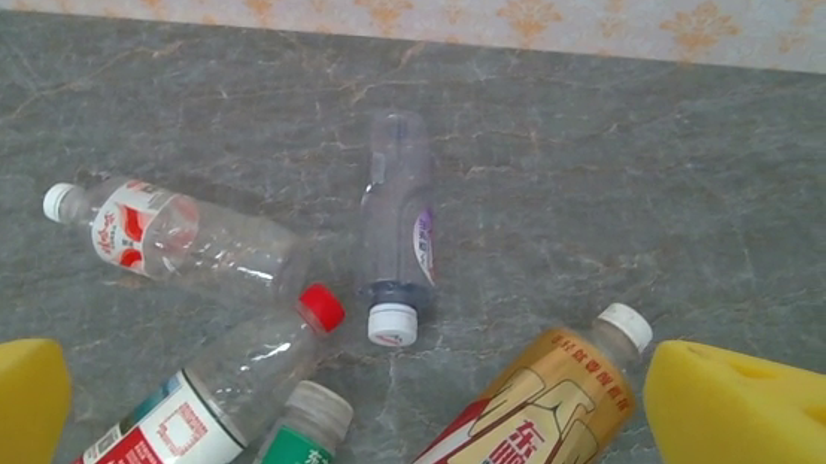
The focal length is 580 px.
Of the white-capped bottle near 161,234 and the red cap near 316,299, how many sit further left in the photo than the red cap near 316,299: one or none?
One.
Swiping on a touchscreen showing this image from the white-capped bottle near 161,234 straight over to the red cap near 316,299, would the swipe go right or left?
Right.
